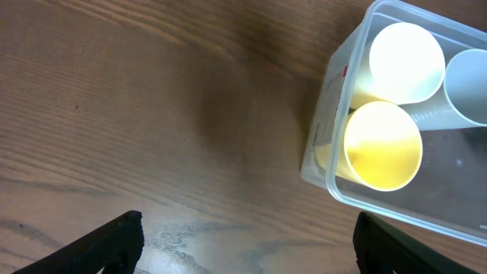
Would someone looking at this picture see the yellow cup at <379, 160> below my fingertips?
no
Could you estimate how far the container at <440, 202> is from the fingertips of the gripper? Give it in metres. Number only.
0.333
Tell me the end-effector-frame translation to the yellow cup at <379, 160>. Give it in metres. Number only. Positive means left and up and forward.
-0.141, -0.064, 0.150
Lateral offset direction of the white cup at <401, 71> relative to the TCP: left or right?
right
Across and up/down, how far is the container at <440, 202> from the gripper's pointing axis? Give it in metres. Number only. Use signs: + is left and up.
-0.248, -0.140
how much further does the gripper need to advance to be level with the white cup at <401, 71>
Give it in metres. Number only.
0.159
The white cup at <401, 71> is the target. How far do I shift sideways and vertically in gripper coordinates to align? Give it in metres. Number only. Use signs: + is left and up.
-0.143, 0.028
